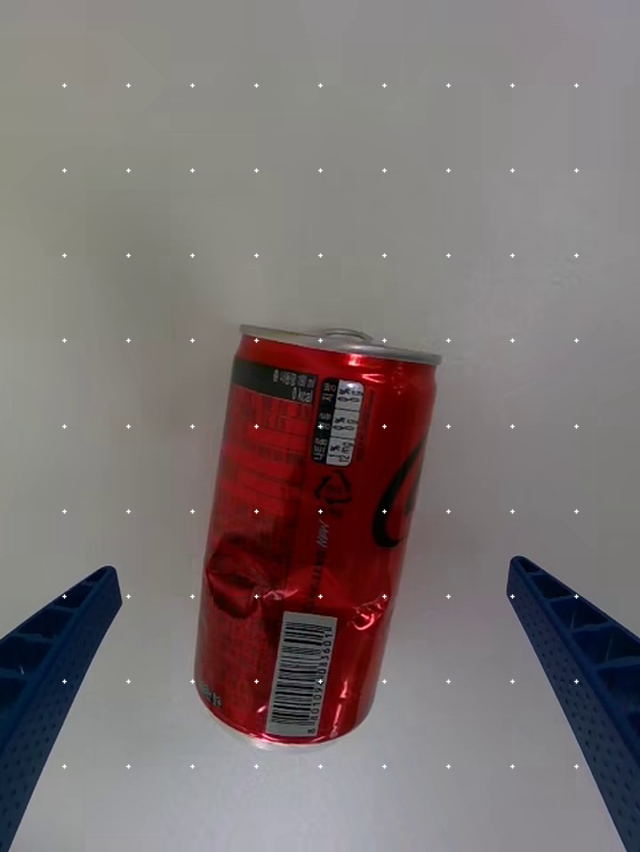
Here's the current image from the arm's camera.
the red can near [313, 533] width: 5 centimeters
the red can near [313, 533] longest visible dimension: 11 centimeters
